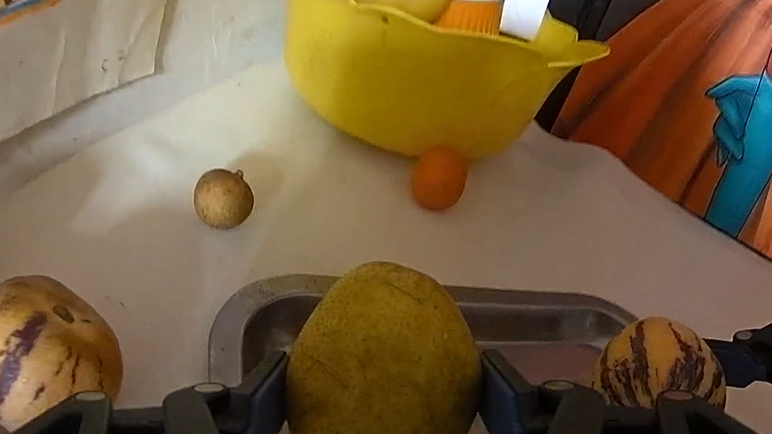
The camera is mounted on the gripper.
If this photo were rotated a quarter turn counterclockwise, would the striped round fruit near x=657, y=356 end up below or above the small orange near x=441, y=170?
above
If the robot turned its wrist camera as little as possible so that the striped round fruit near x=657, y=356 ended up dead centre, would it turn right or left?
right
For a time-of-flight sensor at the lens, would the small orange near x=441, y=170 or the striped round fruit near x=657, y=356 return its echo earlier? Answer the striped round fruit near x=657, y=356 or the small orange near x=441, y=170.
the striped round fruit
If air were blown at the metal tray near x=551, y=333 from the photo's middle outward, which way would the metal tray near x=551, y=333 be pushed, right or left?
right
